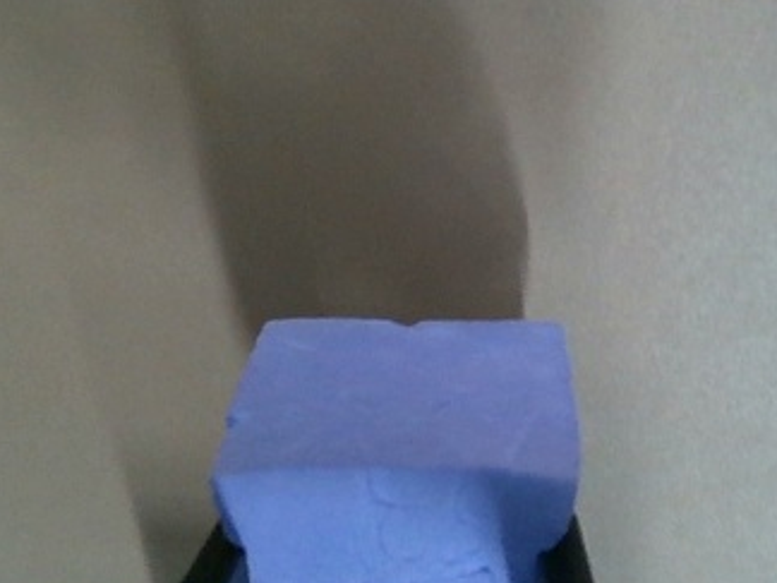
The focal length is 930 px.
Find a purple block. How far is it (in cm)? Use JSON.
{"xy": [399, 461], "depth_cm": 13.5}
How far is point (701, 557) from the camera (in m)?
0.236
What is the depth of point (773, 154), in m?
0.199
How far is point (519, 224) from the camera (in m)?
0.211
